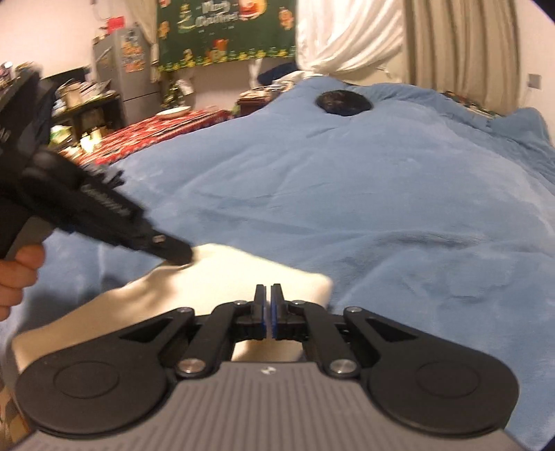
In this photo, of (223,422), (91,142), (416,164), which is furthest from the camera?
(91,142)

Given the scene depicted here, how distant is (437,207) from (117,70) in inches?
114.57

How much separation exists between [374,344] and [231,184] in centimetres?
39.5

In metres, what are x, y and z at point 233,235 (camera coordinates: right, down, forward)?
(-0.045, 0.006, 0.311)

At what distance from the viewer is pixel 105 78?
204.5cm

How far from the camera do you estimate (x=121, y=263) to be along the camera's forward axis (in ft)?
0.863

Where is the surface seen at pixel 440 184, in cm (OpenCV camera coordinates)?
(24.7, -6.6, 31.0)

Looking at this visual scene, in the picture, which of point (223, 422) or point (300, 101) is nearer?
point (223, 422)

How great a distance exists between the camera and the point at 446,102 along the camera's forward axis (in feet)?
3.399

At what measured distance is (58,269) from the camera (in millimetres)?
229

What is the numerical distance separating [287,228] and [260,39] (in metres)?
1.998

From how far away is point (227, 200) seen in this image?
1.266 feet

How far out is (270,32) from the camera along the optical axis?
5.097 feet

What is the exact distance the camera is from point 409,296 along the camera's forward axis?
184 mm

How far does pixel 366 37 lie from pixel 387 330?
188.2cm

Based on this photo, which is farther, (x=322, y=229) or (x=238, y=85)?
(x=238, y=85)

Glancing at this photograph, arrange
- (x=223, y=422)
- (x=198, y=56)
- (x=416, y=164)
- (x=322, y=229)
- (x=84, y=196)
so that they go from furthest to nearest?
(x=198, y=56) > (x=416, y=164) > (x=322, y=229) > (x=84, y=196) > (x=223, y=422)

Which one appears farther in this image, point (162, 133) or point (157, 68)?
point (157, 68)

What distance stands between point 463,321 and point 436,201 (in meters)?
0.183

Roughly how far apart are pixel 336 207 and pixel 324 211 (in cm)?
1.8

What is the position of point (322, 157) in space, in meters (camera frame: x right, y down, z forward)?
(0.102, -0.142, 0.483)

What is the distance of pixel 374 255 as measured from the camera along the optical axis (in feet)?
0.768

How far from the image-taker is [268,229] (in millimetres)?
311
